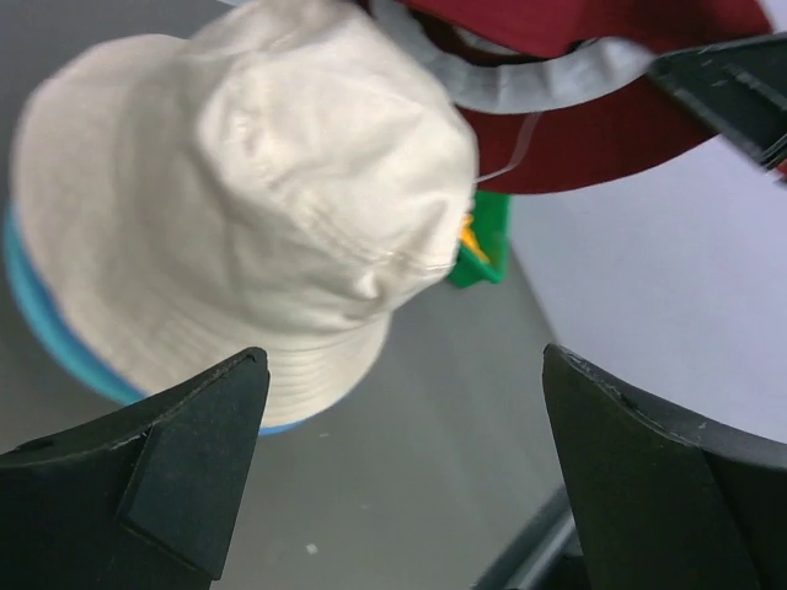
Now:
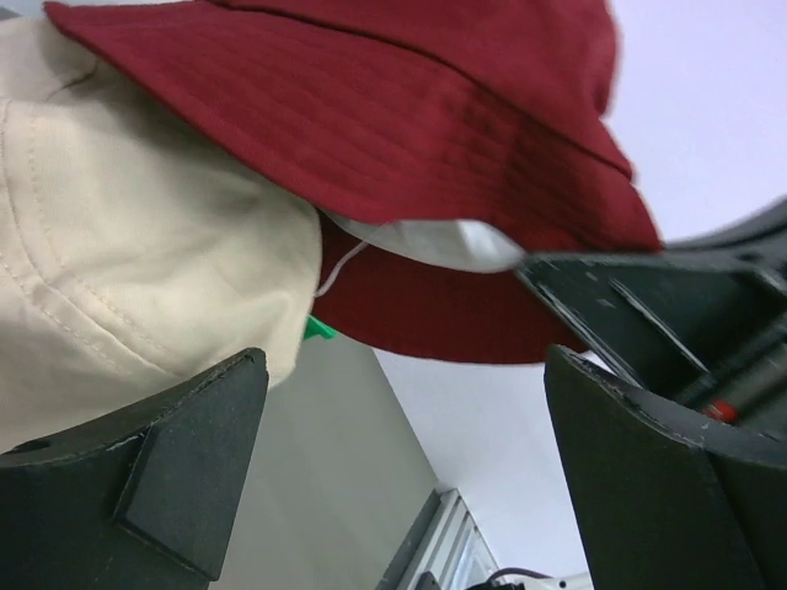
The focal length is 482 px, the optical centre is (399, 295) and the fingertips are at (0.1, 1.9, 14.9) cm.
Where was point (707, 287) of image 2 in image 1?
out of view
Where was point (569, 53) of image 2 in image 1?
out of view
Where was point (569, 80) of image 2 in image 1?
out of view
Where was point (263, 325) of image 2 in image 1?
[426, 221]
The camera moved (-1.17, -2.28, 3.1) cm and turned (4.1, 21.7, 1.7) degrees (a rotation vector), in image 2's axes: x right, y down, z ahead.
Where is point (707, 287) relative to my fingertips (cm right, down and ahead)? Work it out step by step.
In image 1: out of view, so can't triangulate
Depth by eye ≈ 18.1 cm
Right of the camera = (x − centre x) × depth ÷ focal length = (707 − 399) × 18.1 ÷ 482 = 11.6 cm
Down from the camera = (y − centre y) × depth ÷ focal length = (287 − 295) × 18.1 ÷ 482 = -0.3 cm
Offset = (right, down, depth) − fingertips = (11.6, -0.3, 18.1) − (0.1, 1.9, 14.9) = (11.5, -2.2, 3.2) cm
Would closing now pinch that exact spot? no
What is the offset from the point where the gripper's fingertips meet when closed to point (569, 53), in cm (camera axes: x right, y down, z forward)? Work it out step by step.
In image 1: out of view, so can't triangulate
Depth by eye ≈ 16.9 cm
Right of the camera = (x − centre x) × depth ÷ focal length = (569 − 399) × 16.9 ÷ 482 = 6.0 cm
Down from the camera = (y − centre y) × depth ÷ focal length = (53 − 295) × 16.9 ÷ 482 = -8.5 cm
Offset = (right, down, depth) − fingertips = (6.0, -8.5, 16.9) − (0.1, 1.9, 14.9) = (5.9, -10.4, 2.0) cm
Would closing now pinch that exact spot? no
